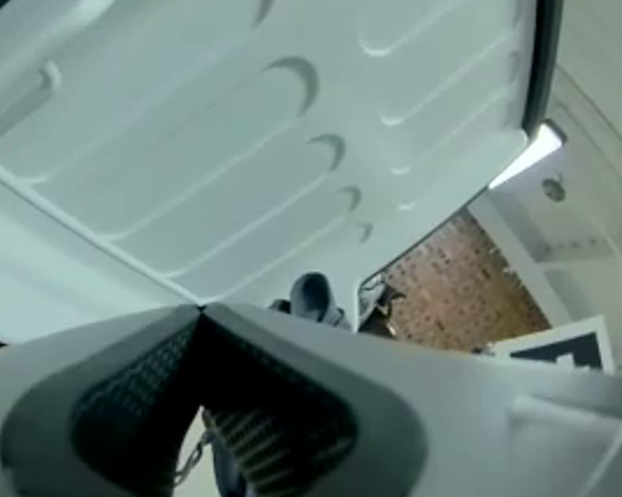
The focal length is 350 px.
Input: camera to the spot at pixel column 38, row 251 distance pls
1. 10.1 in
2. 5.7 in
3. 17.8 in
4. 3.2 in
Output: 2
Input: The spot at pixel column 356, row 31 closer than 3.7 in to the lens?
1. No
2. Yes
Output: 1
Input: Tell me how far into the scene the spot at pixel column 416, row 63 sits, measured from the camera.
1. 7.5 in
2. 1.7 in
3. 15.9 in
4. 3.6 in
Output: 1
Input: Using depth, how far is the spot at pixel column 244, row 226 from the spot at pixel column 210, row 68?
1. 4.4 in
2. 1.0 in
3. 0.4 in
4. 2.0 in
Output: 1
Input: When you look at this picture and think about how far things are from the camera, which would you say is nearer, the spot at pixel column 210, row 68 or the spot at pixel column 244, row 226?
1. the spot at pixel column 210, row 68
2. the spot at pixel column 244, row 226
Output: 1
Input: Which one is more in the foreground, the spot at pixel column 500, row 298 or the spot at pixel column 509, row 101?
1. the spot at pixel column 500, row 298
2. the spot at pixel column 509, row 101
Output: 2
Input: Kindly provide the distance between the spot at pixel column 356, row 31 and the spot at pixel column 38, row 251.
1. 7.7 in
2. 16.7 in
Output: 1
